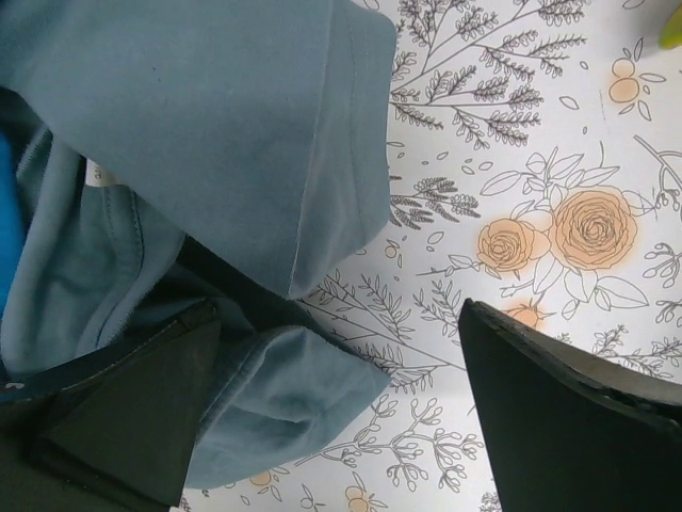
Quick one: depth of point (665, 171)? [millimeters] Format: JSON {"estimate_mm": 191}
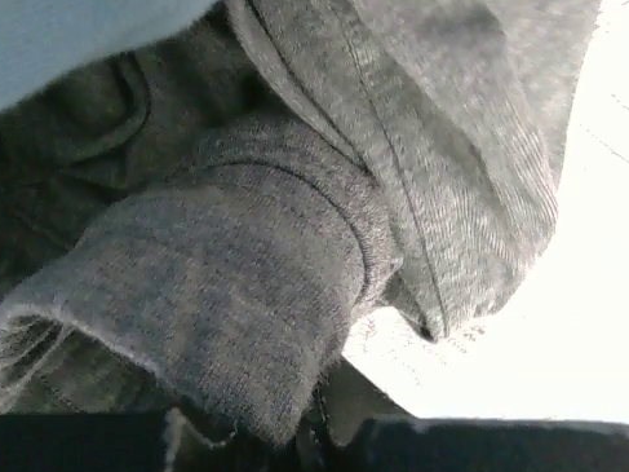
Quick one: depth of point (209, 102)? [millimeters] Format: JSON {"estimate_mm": 133}
